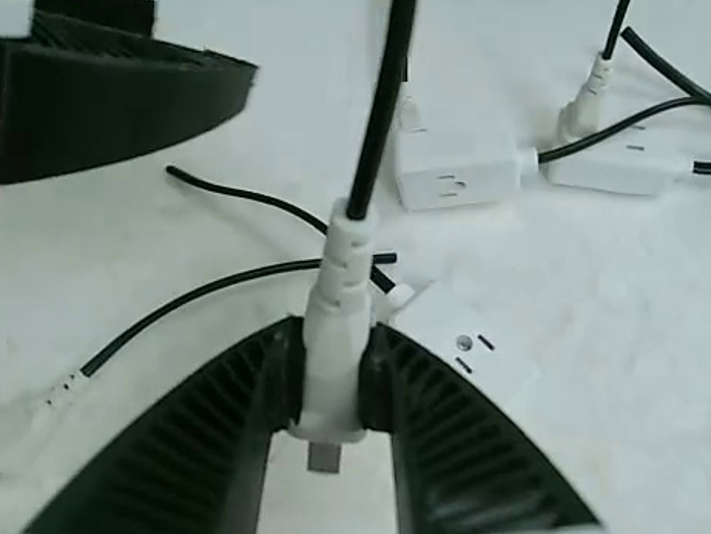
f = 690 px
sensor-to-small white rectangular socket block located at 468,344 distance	24.5 cm.
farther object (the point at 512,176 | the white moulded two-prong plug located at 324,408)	The point at 512,176.
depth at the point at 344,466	23.9 cm.
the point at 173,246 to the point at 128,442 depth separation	20.0 cm.
